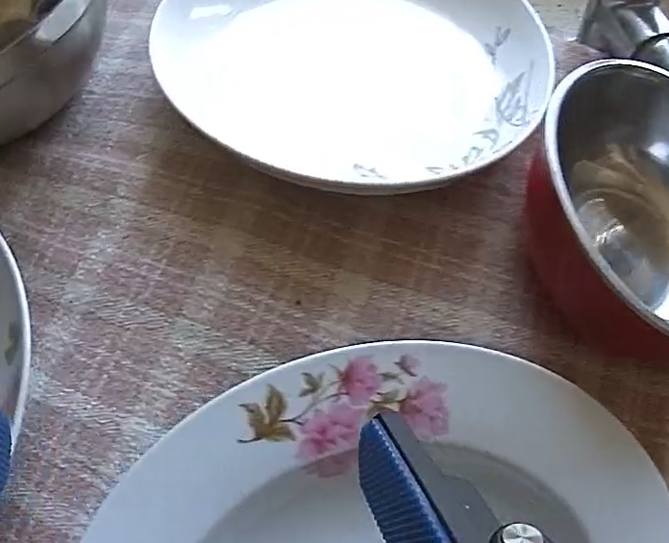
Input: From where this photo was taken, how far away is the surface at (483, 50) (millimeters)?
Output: 274
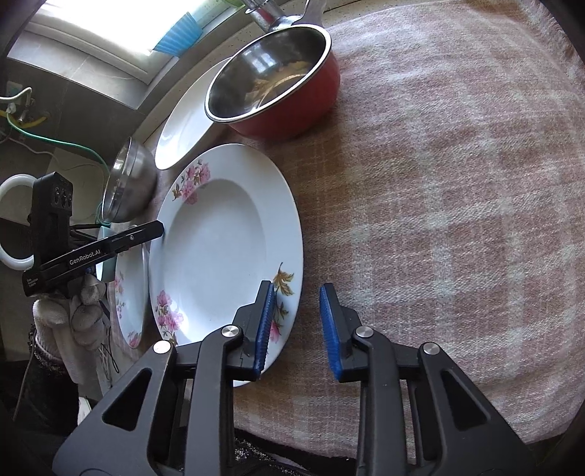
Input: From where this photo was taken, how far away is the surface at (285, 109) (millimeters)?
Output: 124
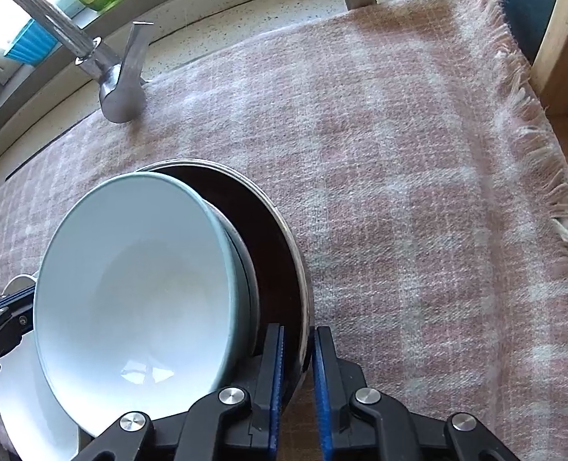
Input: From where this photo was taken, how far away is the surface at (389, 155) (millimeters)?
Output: 186
